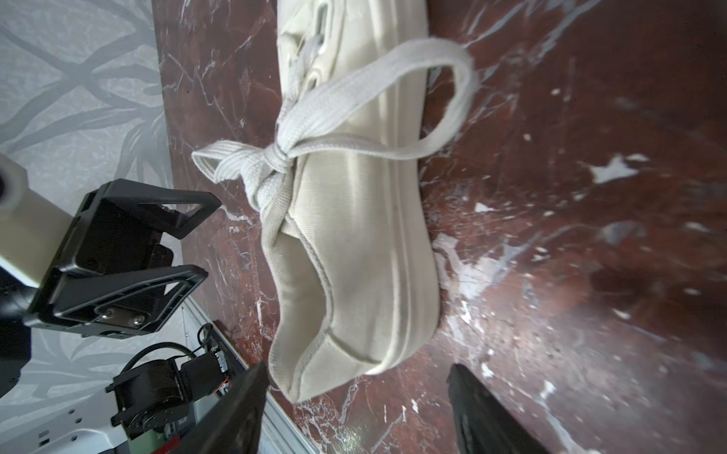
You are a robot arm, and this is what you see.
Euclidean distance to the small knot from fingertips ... 9 cm
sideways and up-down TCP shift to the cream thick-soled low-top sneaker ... left: 1 cm, up: 5 cm
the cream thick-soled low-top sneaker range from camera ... 12 cm
